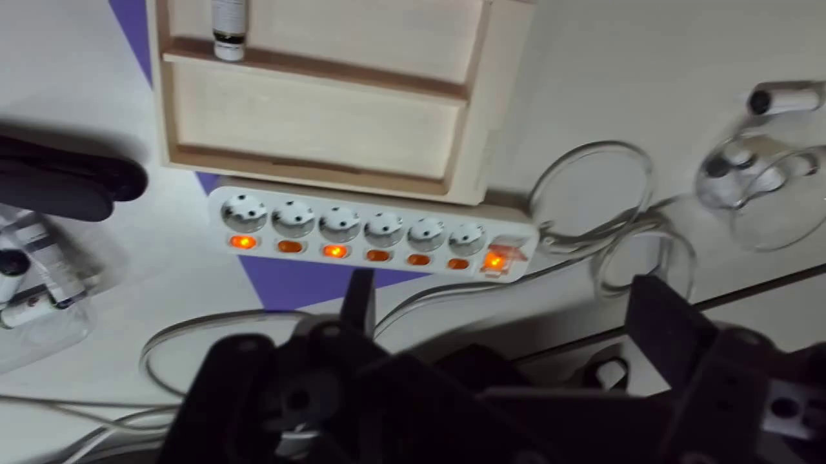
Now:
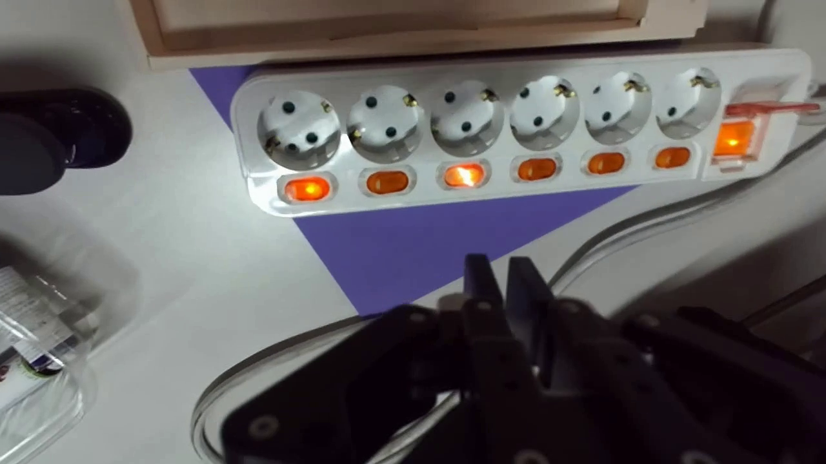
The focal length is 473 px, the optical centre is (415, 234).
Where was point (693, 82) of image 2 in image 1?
[477, 226]
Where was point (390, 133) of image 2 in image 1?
[297, 218]
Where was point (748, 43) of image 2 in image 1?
[516, 210]
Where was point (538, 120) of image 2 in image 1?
[385, 228]
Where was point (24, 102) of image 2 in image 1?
[92, 164]
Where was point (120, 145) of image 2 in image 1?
[139, 191]
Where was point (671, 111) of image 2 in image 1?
[464, 237]
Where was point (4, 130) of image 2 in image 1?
[87, 192]
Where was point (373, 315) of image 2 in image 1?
[272, 310]
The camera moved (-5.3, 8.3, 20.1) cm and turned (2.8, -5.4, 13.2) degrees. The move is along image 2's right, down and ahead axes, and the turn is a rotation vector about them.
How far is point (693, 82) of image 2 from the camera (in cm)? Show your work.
Match in image 1: (477, 226)
Lens distortion: small
Without the rotation = (477, 226) rotated by (-2.8, 5.4, -13.2) degrees = (522, 230)
Disparity in x = 522 − 693 = -171 px
Pixels from centre = 522 − 415 = 107 px
Depth = (focal length × move right − pixels from centre × move ahead) / disparity = (473 × (-5.3) − 107 × 20.1) / (-171) = (-2506.9 − 2150.7) / (-171) = -4657.6 / (-171) = 27.2 cm
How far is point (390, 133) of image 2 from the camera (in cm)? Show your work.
Match in image 1: (297, 218)
Lens distortion: small
Without the rotation = (297, 218) rotated by (-2.8, 5.4, -13.2) degrees = (345, 263)
Disparity in y = 263 − 133 = 130 px
Pixels from centre = 263 − 234 = 29 px
Depth = (focal length × move down − pixels from centre × move ahead) / disparity = (473 × 8.3 − 29 × 20.1) / 130 = (3925.9 − 582.9) / 130 = 3343 / 130 = 25.7 cm
